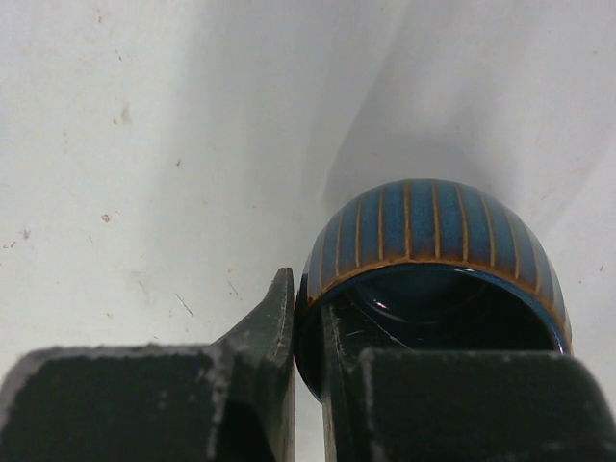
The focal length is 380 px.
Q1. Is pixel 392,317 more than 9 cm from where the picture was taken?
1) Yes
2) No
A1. 1)

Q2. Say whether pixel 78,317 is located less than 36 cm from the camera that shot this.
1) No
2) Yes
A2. 2)

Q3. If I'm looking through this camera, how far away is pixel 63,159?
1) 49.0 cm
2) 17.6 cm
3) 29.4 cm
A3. 2)

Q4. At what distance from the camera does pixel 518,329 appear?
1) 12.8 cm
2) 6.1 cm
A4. 1)

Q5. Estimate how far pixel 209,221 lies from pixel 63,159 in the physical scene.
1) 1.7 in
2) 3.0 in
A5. 2)

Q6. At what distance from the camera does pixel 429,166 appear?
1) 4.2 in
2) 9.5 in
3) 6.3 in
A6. 3)

